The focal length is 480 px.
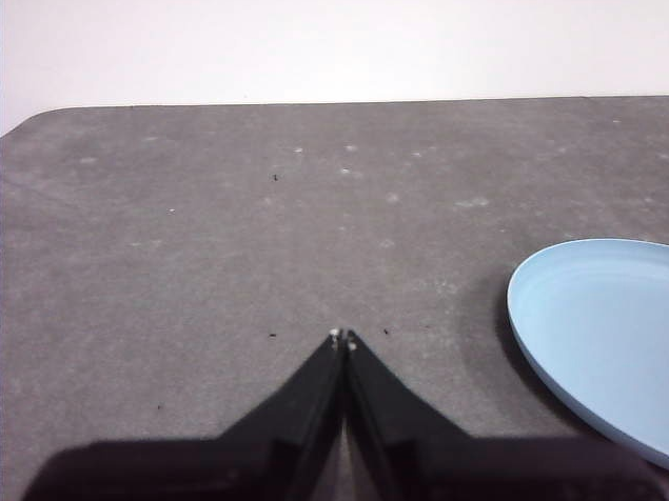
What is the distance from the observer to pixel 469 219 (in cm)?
44.5

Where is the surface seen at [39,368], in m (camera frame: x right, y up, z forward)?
(-0.173, -0.070, 0.286)

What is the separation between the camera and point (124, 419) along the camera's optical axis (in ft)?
0.840

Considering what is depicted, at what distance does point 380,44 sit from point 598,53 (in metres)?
0.356

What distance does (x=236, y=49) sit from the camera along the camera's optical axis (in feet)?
2.331

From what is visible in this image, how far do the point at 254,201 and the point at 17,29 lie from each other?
0.483 metres

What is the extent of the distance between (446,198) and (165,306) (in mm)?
288

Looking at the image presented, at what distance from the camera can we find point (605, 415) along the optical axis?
0.845ft

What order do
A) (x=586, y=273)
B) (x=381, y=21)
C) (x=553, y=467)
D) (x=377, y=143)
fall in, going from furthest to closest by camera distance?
(x=381, y=21) > (x=377, y=143) > (x=586, y=273) > (x=553, y=467)

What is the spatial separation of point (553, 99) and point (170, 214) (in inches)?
25.54

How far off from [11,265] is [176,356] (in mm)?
180

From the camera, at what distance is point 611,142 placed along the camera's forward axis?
617 millimetres

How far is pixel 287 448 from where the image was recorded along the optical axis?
0.212ft

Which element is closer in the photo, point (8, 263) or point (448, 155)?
point (8, 263)

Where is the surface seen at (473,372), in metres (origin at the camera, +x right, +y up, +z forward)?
(0.083, -0.073, 0.285)

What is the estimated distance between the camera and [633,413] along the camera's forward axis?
10.16 inches

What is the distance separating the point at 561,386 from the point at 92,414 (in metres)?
0.248

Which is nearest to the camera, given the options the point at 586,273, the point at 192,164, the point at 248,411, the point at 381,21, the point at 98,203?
the point at 248,411

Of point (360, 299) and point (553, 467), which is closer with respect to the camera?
point (553, 467)

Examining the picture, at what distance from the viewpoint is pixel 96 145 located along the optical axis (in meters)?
0.597

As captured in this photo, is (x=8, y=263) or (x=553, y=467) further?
(x=8, y=263)

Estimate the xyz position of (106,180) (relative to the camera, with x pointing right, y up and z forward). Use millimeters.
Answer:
(-238, 73, 508)

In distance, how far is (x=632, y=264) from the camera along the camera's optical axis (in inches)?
14.29
